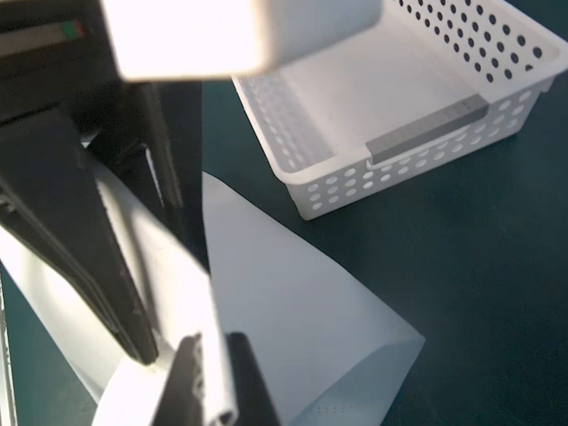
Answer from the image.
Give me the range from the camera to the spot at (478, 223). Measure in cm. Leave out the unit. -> 32.4
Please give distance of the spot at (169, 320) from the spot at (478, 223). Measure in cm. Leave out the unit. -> 28.1
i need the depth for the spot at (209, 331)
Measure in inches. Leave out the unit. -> 3.7
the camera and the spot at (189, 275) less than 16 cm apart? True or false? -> true
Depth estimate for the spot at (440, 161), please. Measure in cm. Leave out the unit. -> 34.6
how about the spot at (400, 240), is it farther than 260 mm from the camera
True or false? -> true
